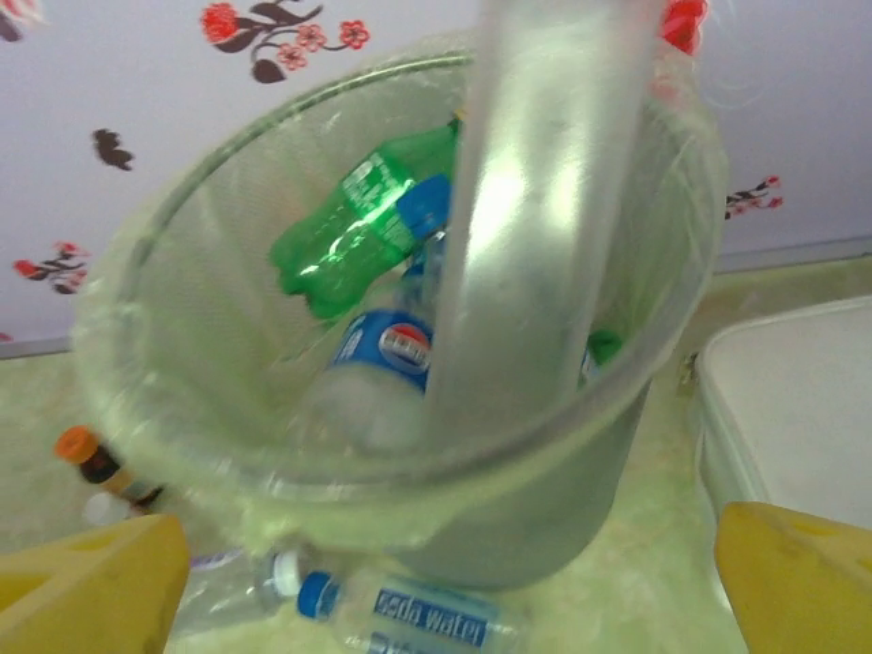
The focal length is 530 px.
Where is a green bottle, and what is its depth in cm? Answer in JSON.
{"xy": [361, 232], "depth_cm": 30.8}
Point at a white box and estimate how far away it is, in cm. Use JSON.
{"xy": [804, 395], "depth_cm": 33.0}
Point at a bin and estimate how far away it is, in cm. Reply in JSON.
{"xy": [559, 518], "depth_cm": 28.3}
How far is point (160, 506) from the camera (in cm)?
49.5
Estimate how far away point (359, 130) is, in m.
0.331
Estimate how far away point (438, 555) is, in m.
0.320
